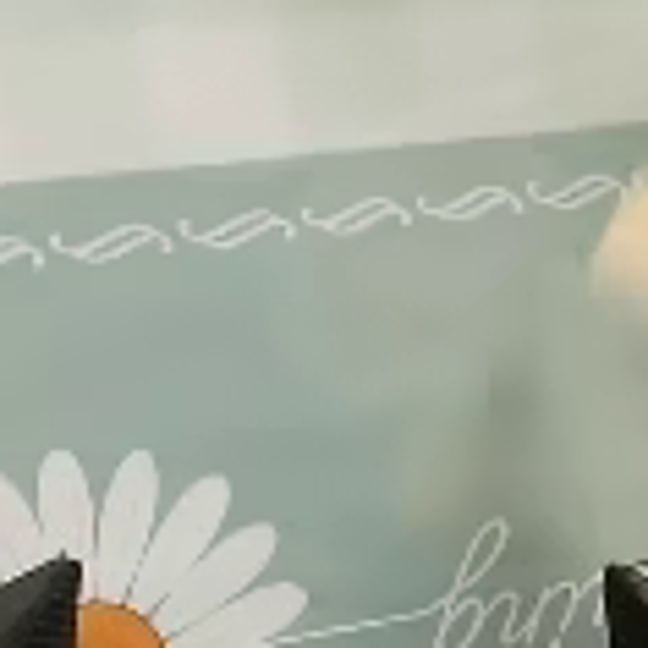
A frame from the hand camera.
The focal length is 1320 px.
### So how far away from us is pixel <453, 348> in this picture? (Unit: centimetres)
Approx. 38.6 centimetres

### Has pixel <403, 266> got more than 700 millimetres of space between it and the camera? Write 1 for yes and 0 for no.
0

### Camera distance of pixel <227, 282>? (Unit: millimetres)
Approx. 372 millimetres

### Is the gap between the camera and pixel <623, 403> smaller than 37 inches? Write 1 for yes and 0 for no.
1

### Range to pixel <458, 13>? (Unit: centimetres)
Approx. 39.6 centimetres

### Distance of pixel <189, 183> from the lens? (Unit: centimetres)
Approx. 37.2 centimetres

